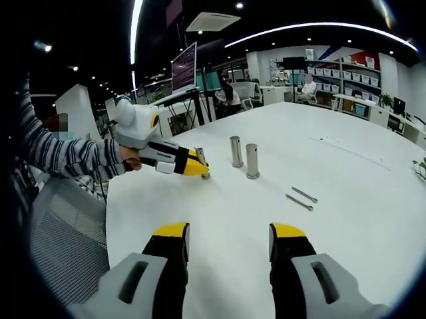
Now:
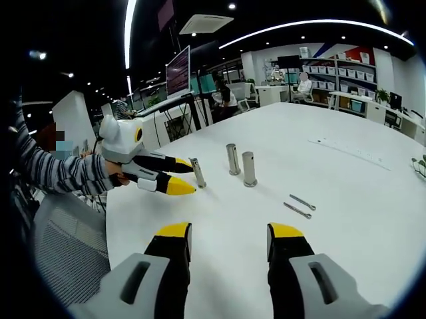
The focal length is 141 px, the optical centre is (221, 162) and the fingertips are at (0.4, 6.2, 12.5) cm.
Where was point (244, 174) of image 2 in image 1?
[247, 167]
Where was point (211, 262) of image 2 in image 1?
[210, 257]
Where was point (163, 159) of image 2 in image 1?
[176, 148]
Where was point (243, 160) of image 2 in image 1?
[246, 152]
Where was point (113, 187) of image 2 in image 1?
[124, 172]
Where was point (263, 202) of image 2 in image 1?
[265, 194]
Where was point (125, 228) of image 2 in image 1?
[125, 221]
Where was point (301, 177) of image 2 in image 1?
[303, 172]
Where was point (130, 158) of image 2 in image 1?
[144, 144]
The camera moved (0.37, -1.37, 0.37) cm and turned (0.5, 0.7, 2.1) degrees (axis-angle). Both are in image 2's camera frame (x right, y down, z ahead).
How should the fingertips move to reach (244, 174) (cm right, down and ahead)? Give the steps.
In image 1: (247, 167)
Lens distortion: small
With the camera's turn undone = (247, 167) rotated by (-0.5, -0.7, -2.1) degrees = (245, 167)
Parallax in y = 167 - 174 = -7 px, too small to triangulate
Estimated depth ≈ 29.5 cm
Right of the camera = (x - centre x) × depth / focal length = (244 - 221) × 29.5 / 141 = 4.8 cm
Down from the camera = (y - centre y) × depth / focal length = (174 - 162) × 29.5 / 141 = 2.5 cm
From the fingertips = (right, down, depth) - fingertips = (4.8, 2.5, 29.5) - (0.4, 6.2, 12.5) = (4.4, -3.7, 17.0) cm
Would the fingertips close on that exact spot? no
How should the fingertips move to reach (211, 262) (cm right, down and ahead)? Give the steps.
In image 1: (210, 257)
Lens distortion: too large to triangulate
Estimated depth ≈ 14.7 cm
Right of the camera ≈ -1.3 cm
Down from the camera ≈ 12.8 cm
From the fingertips = (right, down, depth) - fingertips = (-1.3, 12.8, 14.7) - (0.4, 6.2, 12.5) = (-1.7, 6.6, 2.2) cm
Would the fingertips close on that exact spot? no
